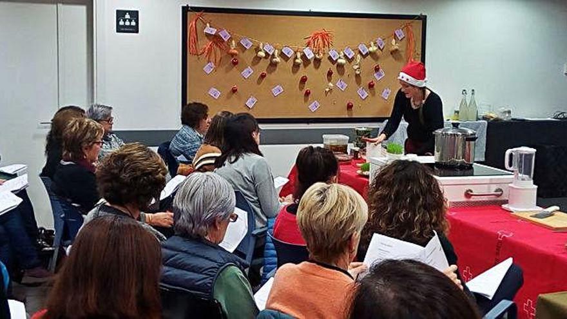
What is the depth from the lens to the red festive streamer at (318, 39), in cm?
606.2
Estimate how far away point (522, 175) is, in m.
3.236
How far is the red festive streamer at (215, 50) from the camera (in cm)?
582.4
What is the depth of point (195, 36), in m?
5.773
